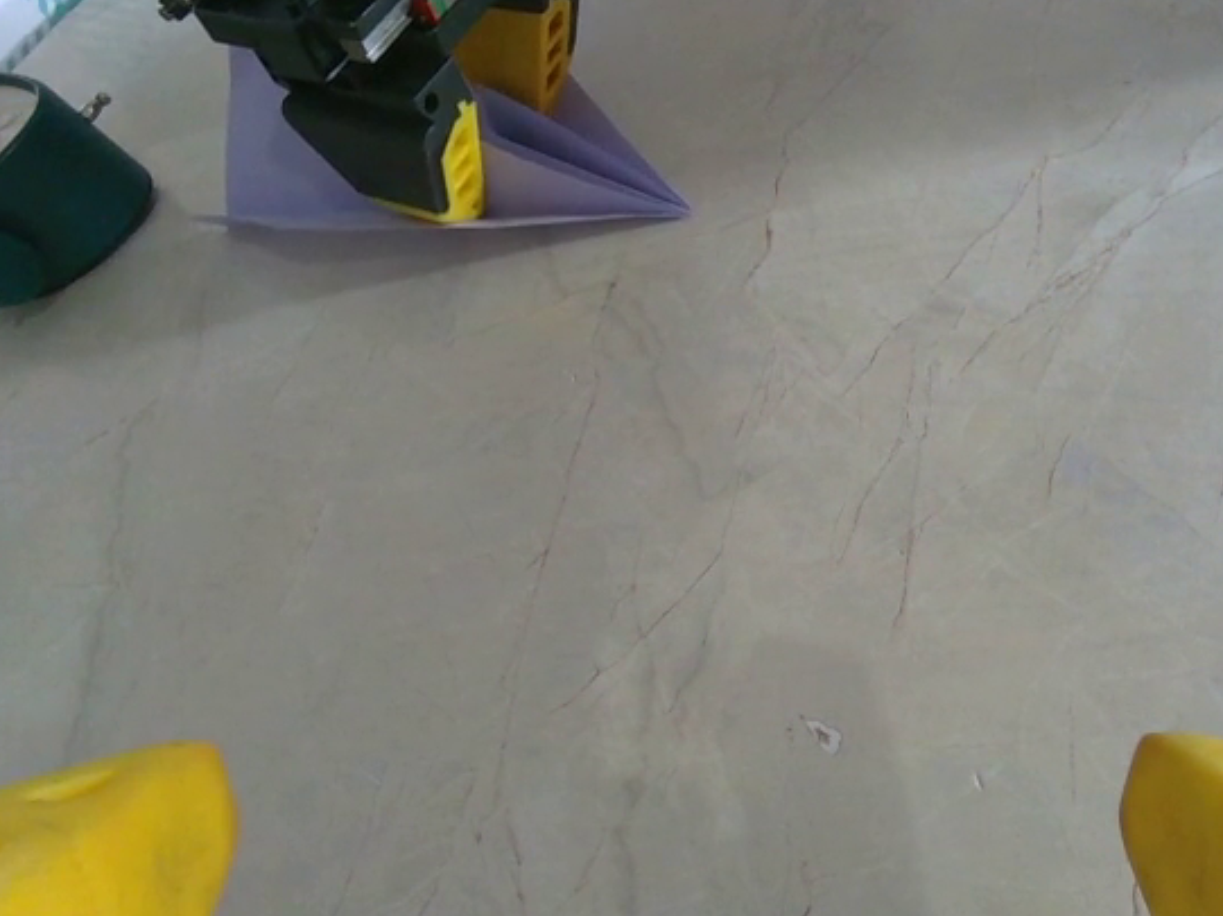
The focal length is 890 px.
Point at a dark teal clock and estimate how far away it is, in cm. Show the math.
Location: (50, 195)
Edge pixels: (55, 96), (55, 290)
Span in the image = 290 - 96 = 194 px
Physical span ≈ 7.7 cm
Depth = focal length × physical span / span in the image = 890 × 7.7 / 194 = 35.3 cm
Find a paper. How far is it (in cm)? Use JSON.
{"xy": [568, 168], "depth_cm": 30.7}
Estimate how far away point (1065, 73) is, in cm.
29.3
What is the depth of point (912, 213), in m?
0.280
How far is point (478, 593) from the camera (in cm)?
25.3
